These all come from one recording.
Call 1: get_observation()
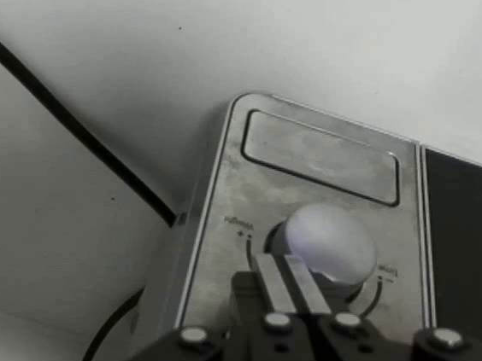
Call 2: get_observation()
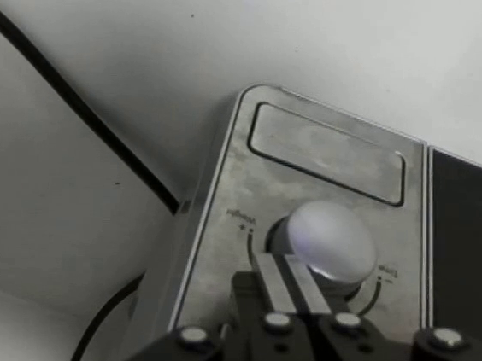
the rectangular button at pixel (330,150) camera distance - 21.7 cm.
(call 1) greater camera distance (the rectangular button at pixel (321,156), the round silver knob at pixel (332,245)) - The rectangular button.
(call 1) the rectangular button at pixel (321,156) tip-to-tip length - 6.0 cm.
